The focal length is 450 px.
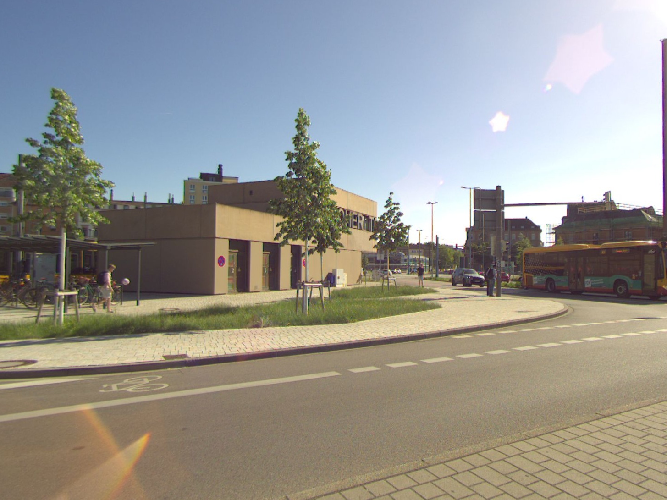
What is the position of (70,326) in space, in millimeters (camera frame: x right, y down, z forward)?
(-6186, 1735, 10994)

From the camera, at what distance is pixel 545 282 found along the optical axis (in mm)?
30896

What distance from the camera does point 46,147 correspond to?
11.1 metres

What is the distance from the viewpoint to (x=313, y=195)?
13599 millimetres

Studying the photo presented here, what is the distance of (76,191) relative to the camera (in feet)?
38.6

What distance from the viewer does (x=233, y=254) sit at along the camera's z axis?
83.4 feet

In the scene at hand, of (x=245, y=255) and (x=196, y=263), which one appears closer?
(x=196, y=263)

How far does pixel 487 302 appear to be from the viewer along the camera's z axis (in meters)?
17.7

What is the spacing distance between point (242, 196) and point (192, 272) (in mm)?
11275

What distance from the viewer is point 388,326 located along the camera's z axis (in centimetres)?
1021

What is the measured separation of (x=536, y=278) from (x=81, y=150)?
28.8 meters

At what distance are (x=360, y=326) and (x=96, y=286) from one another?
10.8 meters

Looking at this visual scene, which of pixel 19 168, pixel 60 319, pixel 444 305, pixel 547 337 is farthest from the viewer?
pixel 444 305

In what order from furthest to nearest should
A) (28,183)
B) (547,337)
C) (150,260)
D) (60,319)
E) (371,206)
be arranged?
(371,206), (150,260), (60,319), (28,183), (547,337)

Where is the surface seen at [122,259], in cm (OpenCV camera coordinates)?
(-1206, 54, 2655)

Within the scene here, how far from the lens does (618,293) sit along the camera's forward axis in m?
24.0

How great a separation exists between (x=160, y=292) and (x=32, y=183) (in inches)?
505

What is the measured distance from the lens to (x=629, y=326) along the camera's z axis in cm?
1051

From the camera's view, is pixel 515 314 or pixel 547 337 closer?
pixel 547 337

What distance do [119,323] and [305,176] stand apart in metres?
6.36

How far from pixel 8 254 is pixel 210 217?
1002cm

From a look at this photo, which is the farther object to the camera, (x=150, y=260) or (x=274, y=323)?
(x=150, y=260)

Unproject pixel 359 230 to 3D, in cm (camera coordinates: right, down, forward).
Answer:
(236, -169, 3990)
